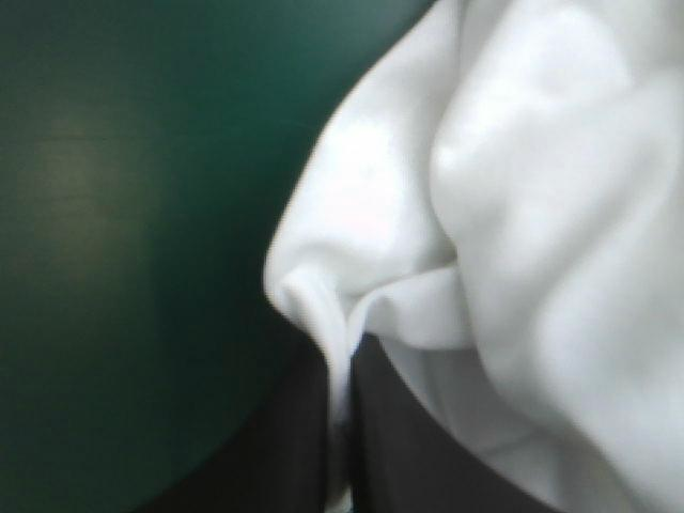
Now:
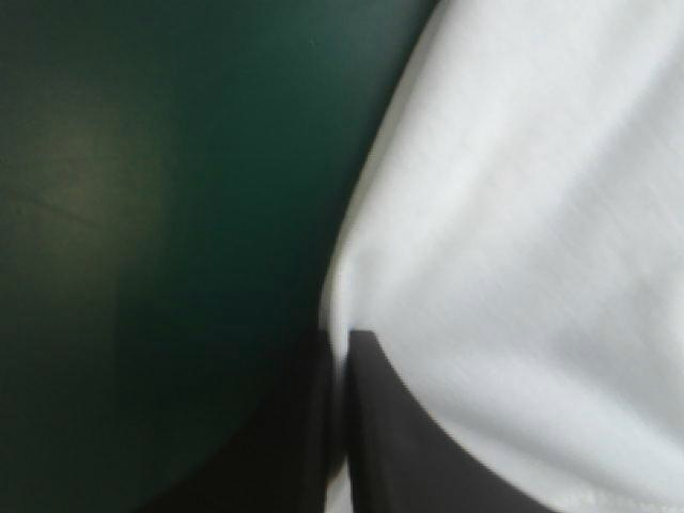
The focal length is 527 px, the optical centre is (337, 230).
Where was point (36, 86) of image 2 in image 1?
out of view
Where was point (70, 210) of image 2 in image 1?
out of view
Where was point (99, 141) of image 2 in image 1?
out of view
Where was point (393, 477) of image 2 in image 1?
on the gripper
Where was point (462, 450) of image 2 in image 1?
on the gripper
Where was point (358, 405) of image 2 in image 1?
on the gripper
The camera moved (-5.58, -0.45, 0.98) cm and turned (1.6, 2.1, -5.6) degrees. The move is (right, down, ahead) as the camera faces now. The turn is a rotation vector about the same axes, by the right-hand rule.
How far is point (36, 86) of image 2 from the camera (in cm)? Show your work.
In image 1: out of view, so can't triangulate
Depth by eye ≈ 10.7 cm
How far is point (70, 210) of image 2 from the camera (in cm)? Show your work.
In image 1: out of view, so can't triangulate
Depth by eye ≈ 11.2 cm
